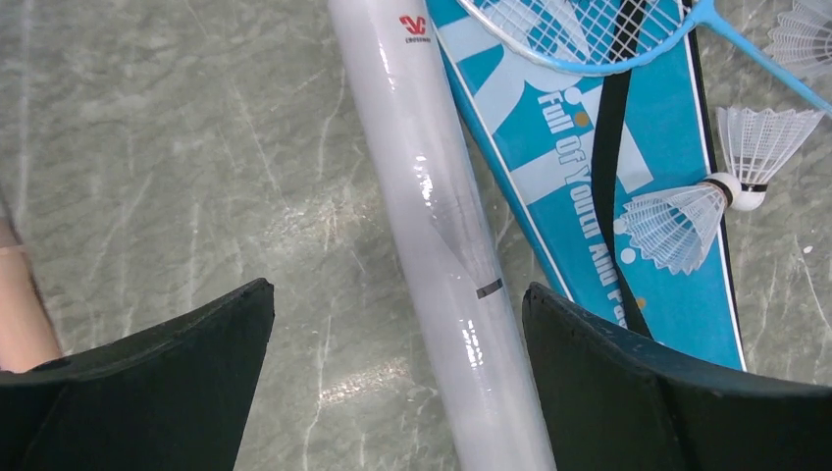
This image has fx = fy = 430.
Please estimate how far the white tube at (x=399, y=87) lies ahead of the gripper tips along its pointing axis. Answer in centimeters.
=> ~15.4 centimeters.
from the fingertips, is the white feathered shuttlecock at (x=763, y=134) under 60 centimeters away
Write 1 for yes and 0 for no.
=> 1
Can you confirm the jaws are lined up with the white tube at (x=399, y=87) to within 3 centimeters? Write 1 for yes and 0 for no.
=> 1
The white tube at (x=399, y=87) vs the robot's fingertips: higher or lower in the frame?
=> Higher.
